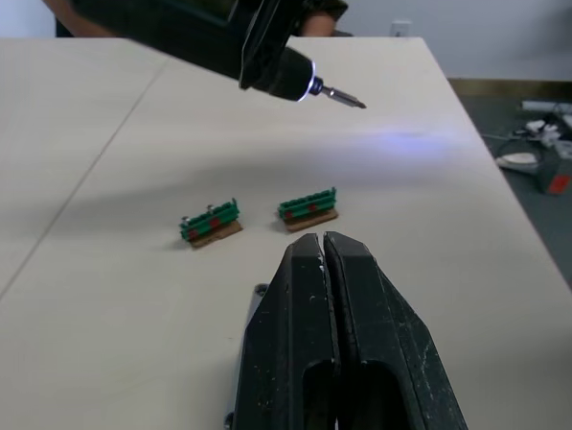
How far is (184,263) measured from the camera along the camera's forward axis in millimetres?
249

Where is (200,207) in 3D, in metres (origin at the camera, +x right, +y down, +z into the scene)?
(-0.065, -0.005, 0.287)

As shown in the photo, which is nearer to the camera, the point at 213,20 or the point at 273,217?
the point at 213,20

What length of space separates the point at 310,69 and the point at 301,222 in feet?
0.333

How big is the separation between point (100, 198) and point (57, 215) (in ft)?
0.107

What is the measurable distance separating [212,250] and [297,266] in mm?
190

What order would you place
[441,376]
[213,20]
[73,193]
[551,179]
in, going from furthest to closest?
[551,179] → [73,193] → [213,20] → [441,376]

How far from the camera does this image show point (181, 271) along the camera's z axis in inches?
9.59

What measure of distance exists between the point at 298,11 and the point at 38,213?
249 millimetres

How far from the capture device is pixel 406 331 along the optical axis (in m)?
0.062

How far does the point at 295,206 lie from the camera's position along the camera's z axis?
0.260m

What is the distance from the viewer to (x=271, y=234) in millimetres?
265

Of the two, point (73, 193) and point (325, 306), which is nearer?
point (325, 306)

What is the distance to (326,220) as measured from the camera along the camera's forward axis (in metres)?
0.269

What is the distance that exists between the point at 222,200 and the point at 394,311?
23.9 centimetres

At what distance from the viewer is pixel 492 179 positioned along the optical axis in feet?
0.962

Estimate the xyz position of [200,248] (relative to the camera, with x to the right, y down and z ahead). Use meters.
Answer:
(-0.059, 0.023, 0.258)

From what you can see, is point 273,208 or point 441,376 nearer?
point 441,376

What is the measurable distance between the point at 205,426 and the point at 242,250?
11.5 centimetres

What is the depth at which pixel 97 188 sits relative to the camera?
1.009 ft

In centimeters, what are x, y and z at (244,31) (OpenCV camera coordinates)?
(-2.1, -9.2, 18.7)

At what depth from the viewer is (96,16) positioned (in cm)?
16.6

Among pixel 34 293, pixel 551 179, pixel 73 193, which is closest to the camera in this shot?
pixel 34 293
